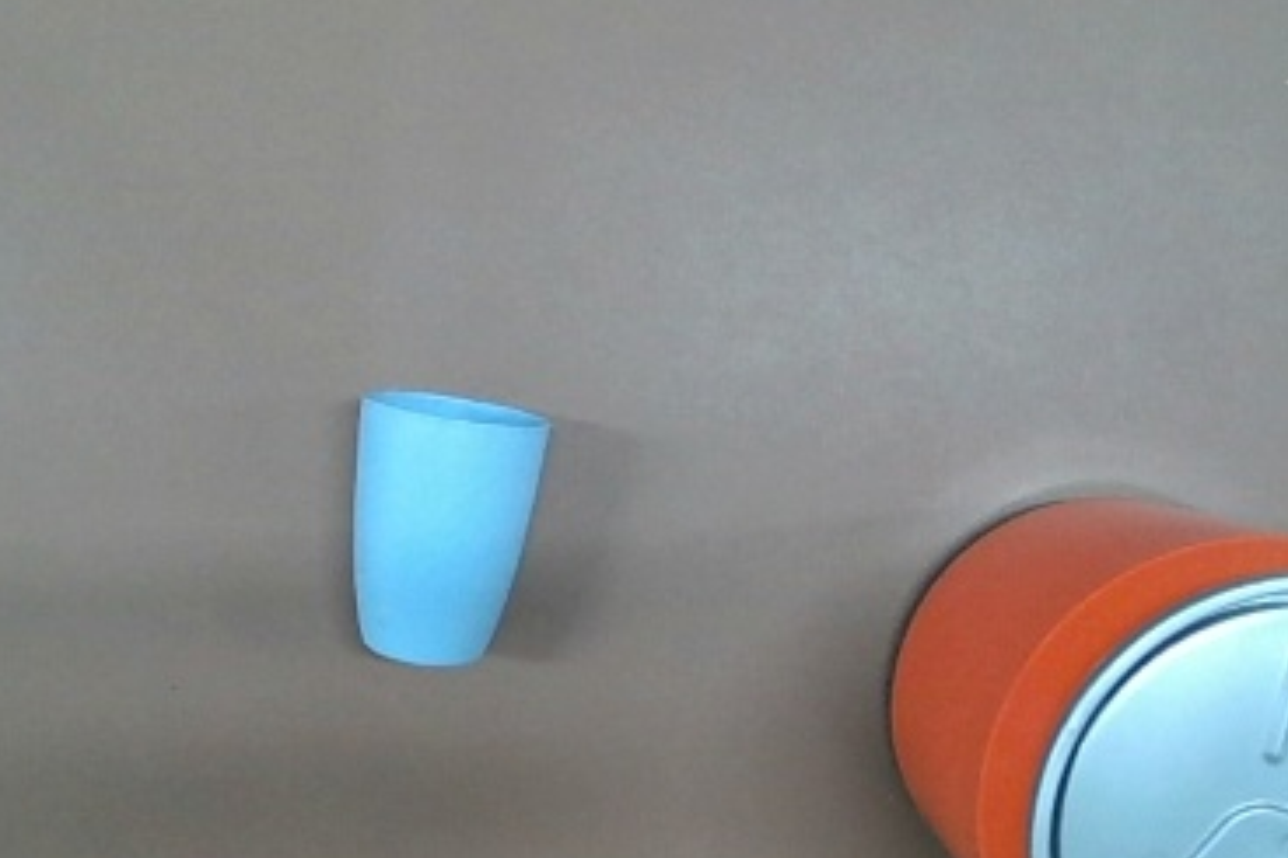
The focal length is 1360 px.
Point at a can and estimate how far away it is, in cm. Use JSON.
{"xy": [1240, 779], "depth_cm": 41.3}
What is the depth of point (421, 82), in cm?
57.8
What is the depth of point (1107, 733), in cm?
41.3
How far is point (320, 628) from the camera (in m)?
0.617
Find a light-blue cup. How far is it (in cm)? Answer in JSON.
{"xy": [446, 464], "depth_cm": 54.6}
